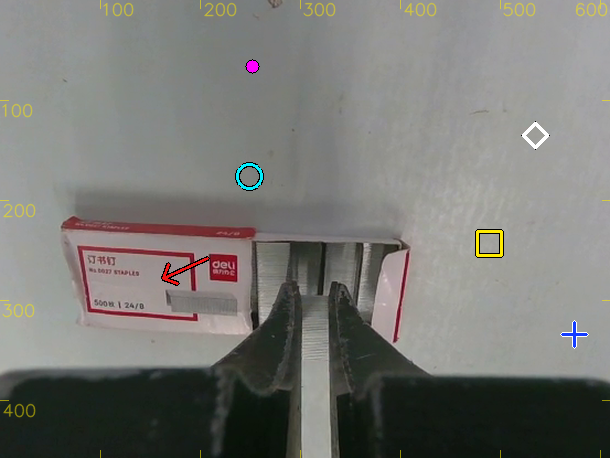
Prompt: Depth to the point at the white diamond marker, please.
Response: 13.7 centimeters.

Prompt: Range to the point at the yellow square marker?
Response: 15.0 centimeters.

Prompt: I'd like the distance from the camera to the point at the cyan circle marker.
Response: 15.0 centimeters.

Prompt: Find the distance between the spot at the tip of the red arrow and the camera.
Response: 14.9 centimeters.

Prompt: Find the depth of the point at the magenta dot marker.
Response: 14.0 centimeters.

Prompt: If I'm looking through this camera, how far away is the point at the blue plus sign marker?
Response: 15.8 centimeters.

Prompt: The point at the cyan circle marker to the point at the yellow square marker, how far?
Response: 8.7 centimeters.

